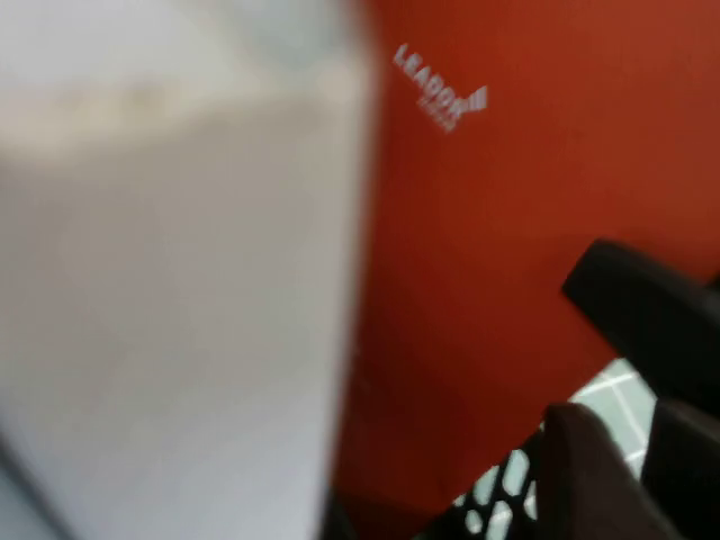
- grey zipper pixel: no grey zipper in this image
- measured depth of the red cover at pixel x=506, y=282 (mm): 225
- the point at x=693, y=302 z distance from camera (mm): 164
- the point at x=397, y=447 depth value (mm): 278
